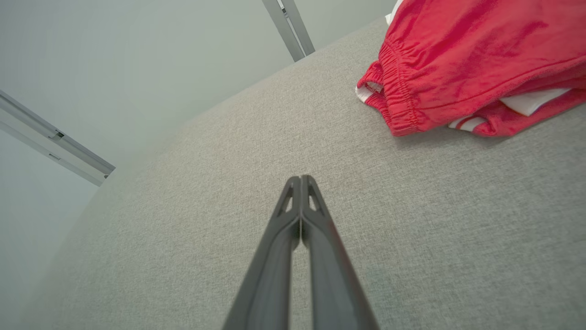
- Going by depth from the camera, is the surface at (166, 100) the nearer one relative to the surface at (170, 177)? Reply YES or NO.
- NO
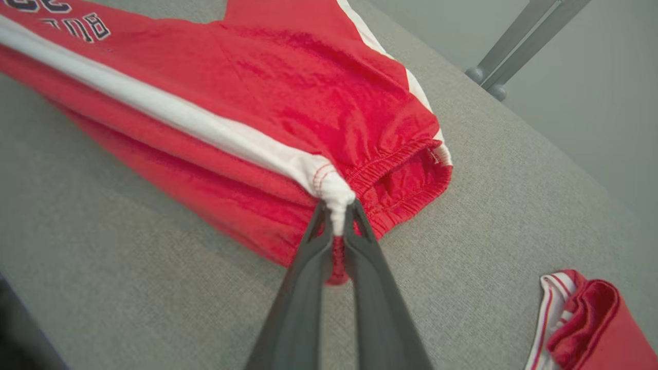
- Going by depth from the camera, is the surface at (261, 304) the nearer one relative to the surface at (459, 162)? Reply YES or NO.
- YES
